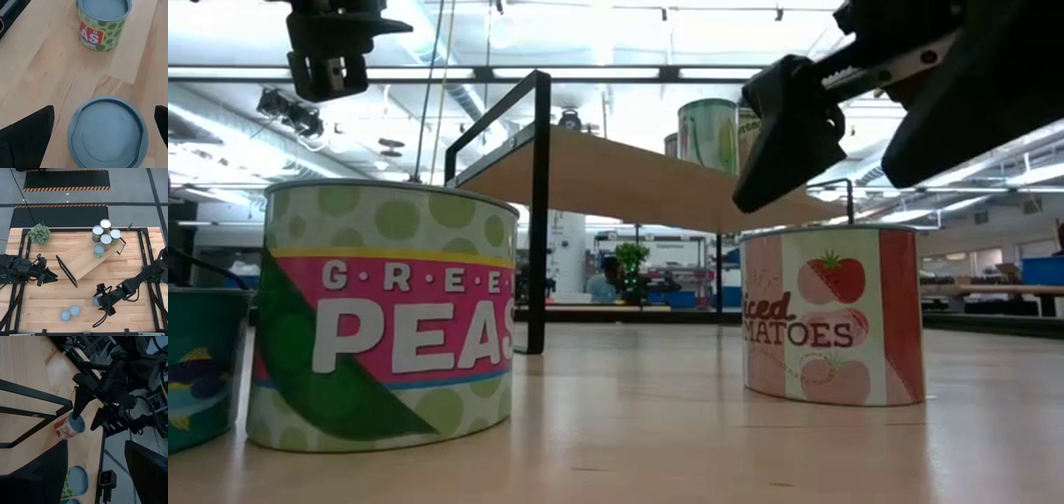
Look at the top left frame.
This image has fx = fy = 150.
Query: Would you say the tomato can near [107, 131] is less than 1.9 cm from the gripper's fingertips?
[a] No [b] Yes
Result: a
